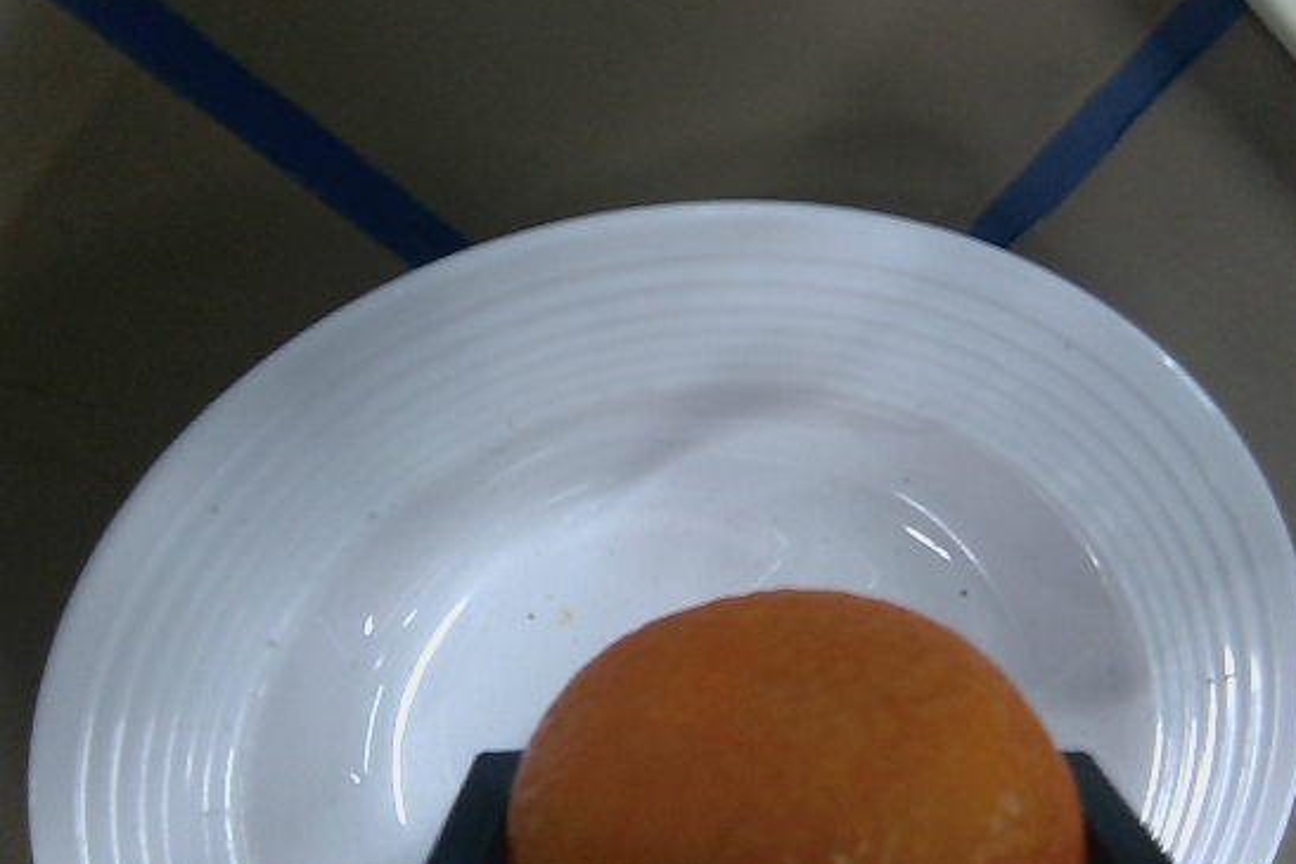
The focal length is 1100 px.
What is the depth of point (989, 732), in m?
0.133
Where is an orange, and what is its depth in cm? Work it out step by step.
Pixel: (790, 782)
Opposite edges: (515, 782), (1072, 782)
Size in the image = 1072 − 515 = 557 px
Actual size ≈ 6.8 cm
Depth = focal length × actual size ÷ size in the image = 1100 × 6.8 ÷ 557 = 13.4 cm
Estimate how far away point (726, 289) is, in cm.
15.9
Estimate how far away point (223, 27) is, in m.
0.169
